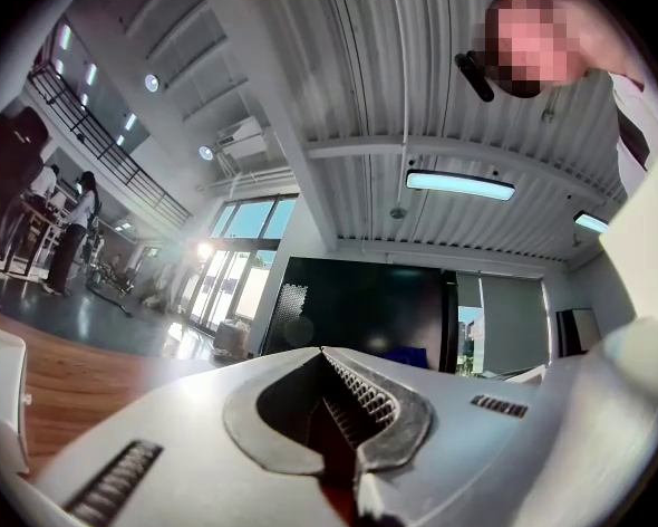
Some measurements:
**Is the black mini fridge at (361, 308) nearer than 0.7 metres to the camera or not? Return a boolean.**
True

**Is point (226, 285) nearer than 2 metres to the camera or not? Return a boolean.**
False

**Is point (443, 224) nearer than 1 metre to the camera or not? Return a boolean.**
False

